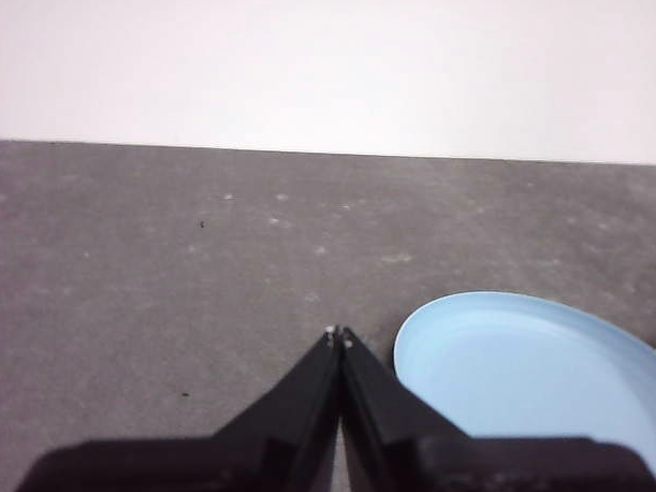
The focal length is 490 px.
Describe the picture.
A light blue plate sits on a dark grey, speckled surface in front of a white background, with dark gripper fingers at the bottom edge.
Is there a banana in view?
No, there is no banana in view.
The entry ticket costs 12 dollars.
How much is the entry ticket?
12 dollars
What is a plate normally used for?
A plate is normally used for holding or serving food.
quick q: the plate at (514, 370) farther from cam than the point at (531, 62)? True or false?
False.
